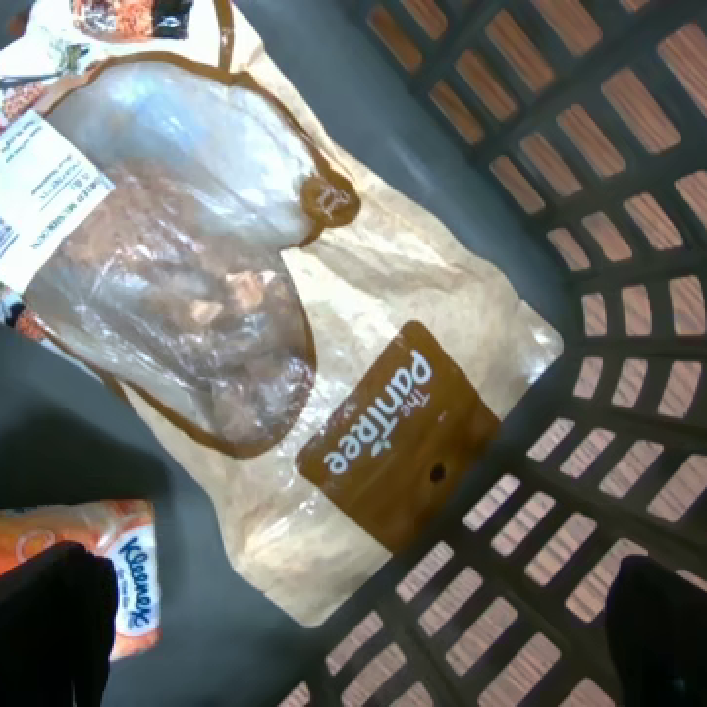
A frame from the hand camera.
What three-part shift, in the hand's frame, reaches the white barcode label at pixel 26,193? [cm] Return JSON. Positive means left and up and forward.
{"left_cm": 10.4, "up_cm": 3.0, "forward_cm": 13.3}

